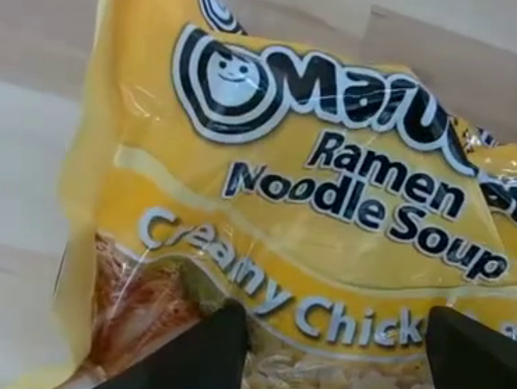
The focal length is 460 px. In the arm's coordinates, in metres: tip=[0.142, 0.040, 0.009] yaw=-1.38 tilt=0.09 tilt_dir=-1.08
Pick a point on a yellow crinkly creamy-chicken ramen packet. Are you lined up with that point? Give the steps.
Yellow crinkly creamy-chicken ramen packet: at (331, 232)
Where the gripper would land: (341, 324)
Error right in the image ≈ -0.003 m
Error up in the image ≈ 0.024 m
Image right, in the arm's axes = (cos(yaw), sin(yaw)) = (cos(-1.38), sin(-1.38)) = (0.190, -0.982)
Image up, in the arm's axes = (-sin(yaw), cos(yaw)) = (0.982, 0.190)
Move = error right · image right + error up · image up = -0.003 · (0.190, -0.982) + 0.024 · (0.982, 0.190) = (0.023, 0.008) m
Target = tip + move = (0.142, 0.040) + (0.023, 0.008) = (0.165, 0.048) m
Length of the move = √(0.023² + 0.008²) = 0.024 m
Lined up (within 0.02 m)? 0.024 ≥ 0.02, so no
